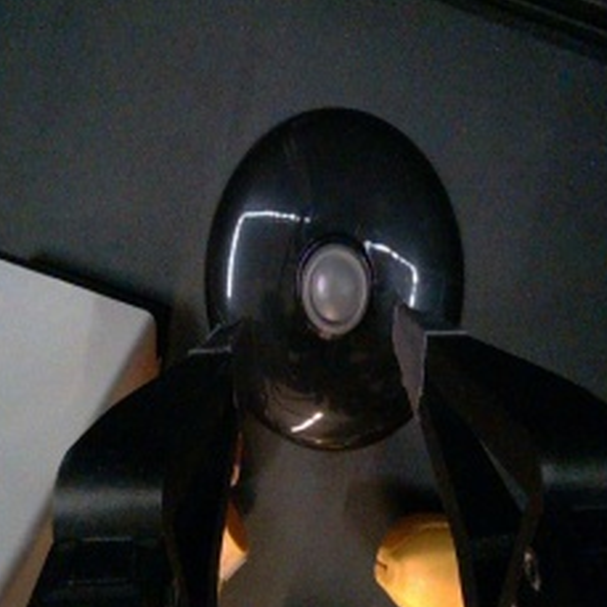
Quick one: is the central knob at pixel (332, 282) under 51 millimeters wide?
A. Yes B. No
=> A
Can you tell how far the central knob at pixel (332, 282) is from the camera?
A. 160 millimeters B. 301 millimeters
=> A
